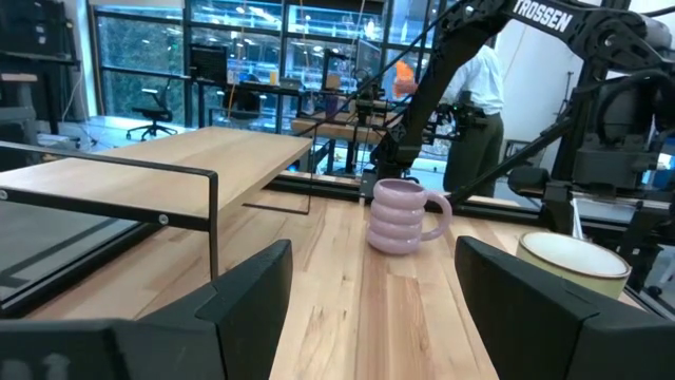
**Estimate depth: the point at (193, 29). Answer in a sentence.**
I'd say 3.96 metres.

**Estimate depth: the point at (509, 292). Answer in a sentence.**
I'd say 0.08 metres.

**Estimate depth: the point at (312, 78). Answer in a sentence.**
I'd say 3.85 metres.

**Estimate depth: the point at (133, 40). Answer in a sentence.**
I'd say 4.03 metres.

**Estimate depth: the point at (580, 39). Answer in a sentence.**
I'd say 0.39 metres.

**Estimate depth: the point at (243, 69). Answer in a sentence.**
I'd say 3.54 metres.

